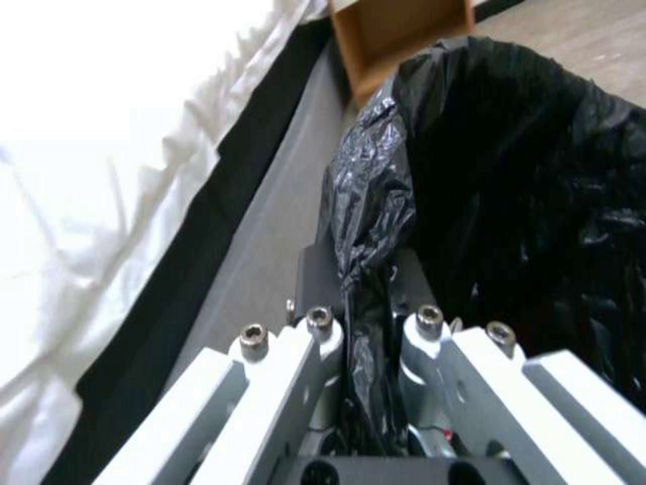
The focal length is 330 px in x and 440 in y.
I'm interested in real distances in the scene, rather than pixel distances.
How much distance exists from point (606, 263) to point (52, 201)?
45.0 centimetres

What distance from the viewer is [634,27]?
0.818 m

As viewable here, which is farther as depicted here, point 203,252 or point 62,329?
point 203,252

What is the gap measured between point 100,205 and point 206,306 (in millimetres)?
211

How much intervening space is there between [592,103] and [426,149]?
102mm

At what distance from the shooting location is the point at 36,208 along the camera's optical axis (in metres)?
0.306

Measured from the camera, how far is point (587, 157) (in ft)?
0.592

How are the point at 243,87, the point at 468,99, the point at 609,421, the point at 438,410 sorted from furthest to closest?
1. the point at 243,87
2. the point at 468,99
3. the point at 438,410
4. the point at 609,421

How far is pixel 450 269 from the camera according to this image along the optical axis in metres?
0.201

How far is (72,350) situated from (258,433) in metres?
0.349

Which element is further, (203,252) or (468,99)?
(203,252)

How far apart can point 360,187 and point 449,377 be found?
0.177 ft

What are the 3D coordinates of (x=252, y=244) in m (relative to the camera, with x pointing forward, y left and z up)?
(0.619, 0.131, -0.004)

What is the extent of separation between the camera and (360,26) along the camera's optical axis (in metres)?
1.274

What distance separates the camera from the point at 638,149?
169 mm

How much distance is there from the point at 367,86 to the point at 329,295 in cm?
113.6

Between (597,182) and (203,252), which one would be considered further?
(203,252)

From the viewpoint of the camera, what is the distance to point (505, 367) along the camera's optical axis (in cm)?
7.3

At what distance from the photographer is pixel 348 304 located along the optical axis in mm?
104

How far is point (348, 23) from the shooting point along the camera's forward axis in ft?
3.762

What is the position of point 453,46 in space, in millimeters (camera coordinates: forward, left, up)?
(146, -59, 65)

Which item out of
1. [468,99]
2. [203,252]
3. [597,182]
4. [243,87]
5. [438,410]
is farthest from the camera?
[243,87]

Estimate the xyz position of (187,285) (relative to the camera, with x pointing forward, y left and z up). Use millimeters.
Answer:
(508, 208, -52)
